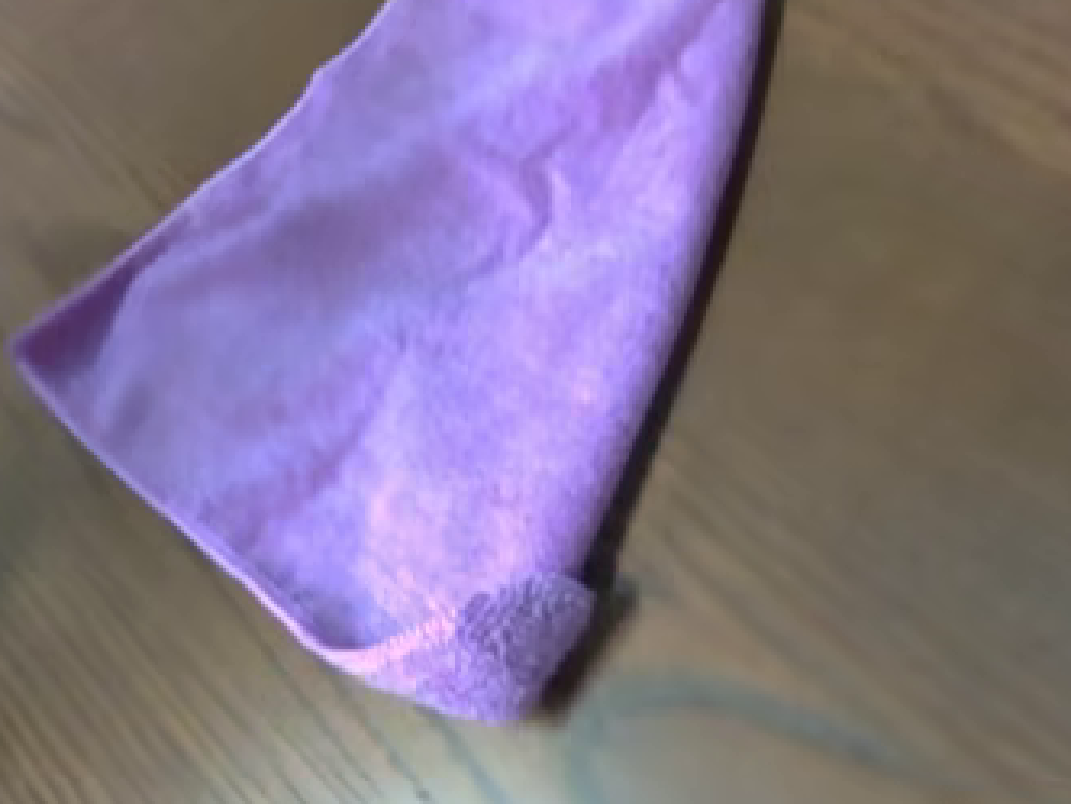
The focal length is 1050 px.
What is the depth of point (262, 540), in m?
0.338
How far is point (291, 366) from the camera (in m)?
0.363
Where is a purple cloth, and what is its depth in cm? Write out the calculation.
Position in the image: (356, 360)
Endpoints: (230, 567), (757, 39)
Size in pixels = sqrt((757 - 230)^2 + (567 - 39)^2) = 746 px
Real size ≈ 25.1 cm
Distance from the camera = focal length * real size / size in pixels = 1050 * 25.1 / 746 = 35.3 cm
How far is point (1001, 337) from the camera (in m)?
0.309
